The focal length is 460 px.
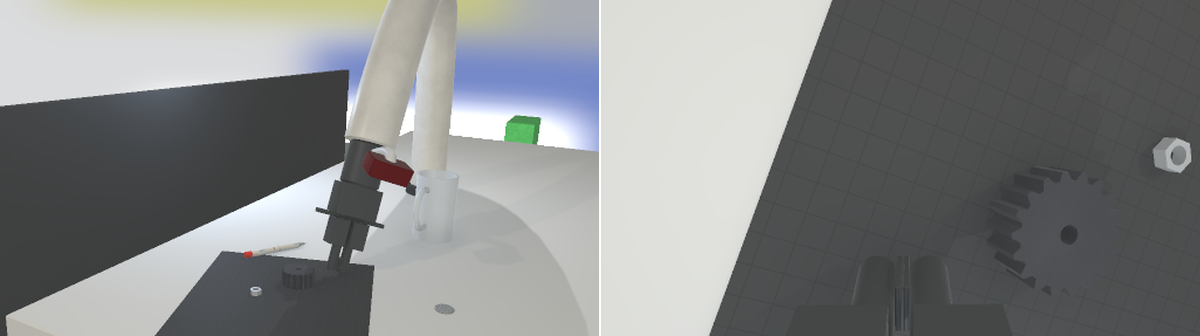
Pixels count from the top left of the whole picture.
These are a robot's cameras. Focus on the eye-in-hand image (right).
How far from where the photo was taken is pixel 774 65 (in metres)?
0.15

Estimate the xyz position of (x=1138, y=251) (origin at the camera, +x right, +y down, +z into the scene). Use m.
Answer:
(0.102, 0.036, 0.192)

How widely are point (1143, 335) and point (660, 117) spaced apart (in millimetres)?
208

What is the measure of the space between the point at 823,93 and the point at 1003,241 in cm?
8.2

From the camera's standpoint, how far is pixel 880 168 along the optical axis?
0.524 ft

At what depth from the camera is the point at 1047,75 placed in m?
0.17

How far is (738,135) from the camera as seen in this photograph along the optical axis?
0.484 ft

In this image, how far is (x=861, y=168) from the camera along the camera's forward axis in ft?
0.52

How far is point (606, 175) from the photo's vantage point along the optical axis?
0.14m

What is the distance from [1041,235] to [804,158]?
3.33 inches

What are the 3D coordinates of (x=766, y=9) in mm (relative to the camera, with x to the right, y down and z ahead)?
(-42, -50, 146)

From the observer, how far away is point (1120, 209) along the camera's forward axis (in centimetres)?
18.8

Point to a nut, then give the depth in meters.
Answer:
[1178,153], 0.189 meters

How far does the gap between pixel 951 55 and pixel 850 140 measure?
0.05m

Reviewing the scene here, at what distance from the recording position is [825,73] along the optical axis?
15.2 cm
